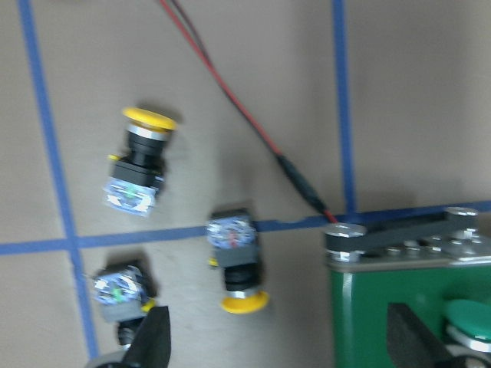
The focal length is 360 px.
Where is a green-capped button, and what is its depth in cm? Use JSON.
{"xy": [469, 316], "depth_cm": 24.3}
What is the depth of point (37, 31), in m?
0.275
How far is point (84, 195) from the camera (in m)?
0.297
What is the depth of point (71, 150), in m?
0.291
